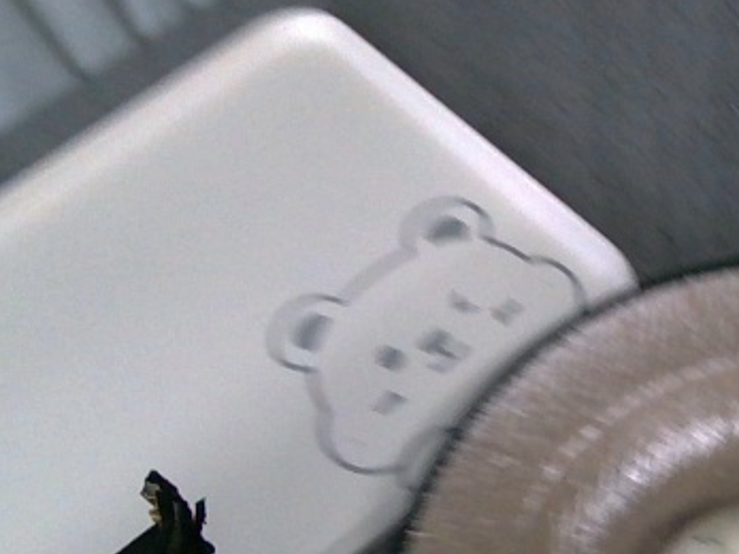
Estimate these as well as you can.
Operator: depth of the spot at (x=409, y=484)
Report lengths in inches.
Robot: Approximately 11.4 in
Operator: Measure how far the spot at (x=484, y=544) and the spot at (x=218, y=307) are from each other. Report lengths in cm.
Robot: Approximately 19.1 cm
